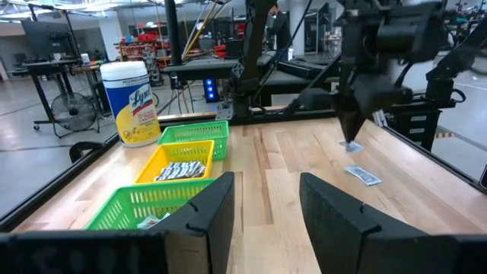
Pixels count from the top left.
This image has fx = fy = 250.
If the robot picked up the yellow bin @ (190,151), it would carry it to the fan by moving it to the left in the frame.
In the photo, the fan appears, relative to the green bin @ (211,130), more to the left.
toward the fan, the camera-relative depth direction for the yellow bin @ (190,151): farther
